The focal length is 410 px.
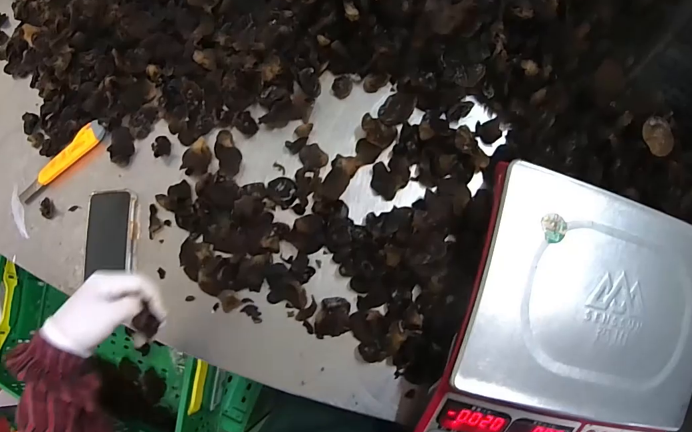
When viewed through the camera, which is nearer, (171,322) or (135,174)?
(171,322)

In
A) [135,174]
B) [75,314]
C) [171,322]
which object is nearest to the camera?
[75,314]

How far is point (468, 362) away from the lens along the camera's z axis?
0.329 m

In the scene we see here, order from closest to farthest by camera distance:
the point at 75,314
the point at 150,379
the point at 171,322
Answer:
the point at 75,314 → the point at 171,322 → the point at 150,379

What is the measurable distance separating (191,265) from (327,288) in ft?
0.551

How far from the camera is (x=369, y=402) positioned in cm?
42.8

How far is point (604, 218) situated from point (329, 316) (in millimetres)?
310

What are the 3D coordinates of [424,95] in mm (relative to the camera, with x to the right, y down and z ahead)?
(102, -152, 499)

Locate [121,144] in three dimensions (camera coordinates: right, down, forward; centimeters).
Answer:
(-32.1, -10.1, 51.7)

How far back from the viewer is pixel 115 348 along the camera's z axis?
85.4 cm

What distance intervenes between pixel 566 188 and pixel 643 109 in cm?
20.8

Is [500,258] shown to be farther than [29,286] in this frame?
No

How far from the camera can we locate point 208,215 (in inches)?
18.83

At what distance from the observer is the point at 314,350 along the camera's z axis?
444 millimetres

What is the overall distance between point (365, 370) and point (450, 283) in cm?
13.7

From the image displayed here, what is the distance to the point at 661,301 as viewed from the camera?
32.3cm

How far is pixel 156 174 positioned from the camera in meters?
0.514

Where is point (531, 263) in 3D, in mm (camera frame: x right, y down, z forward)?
(171, 45, 347)

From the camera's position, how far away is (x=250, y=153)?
1.696ft

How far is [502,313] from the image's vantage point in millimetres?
337

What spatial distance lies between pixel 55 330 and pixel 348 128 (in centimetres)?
40.5

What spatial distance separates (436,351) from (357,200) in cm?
19.9
